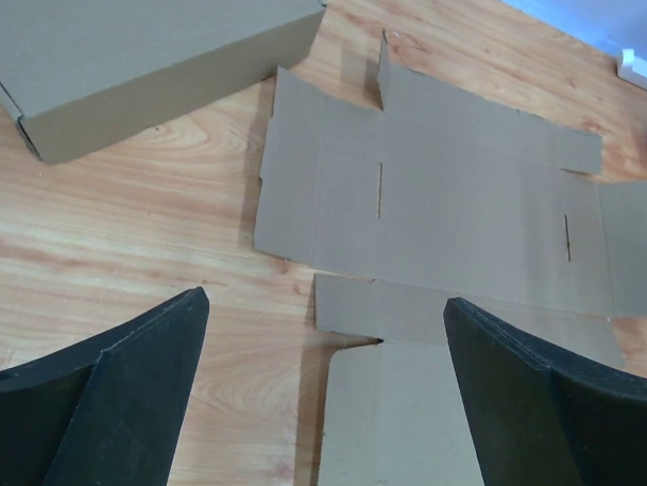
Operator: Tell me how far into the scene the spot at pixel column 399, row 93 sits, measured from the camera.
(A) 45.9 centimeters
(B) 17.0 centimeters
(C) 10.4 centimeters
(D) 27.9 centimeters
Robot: A
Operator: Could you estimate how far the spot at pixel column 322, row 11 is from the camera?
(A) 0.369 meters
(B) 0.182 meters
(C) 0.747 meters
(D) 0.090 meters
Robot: A
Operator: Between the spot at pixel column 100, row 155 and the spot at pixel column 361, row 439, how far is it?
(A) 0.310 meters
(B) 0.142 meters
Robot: A
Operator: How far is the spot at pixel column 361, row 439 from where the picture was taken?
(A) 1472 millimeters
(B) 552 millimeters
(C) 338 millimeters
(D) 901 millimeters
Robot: C
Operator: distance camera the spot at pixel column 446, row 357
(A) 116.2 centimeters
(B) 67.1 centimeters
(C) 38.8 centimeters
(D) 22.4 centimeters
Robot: C
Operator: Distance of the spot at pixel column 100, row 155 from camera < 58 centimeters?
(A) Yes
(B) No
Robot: A
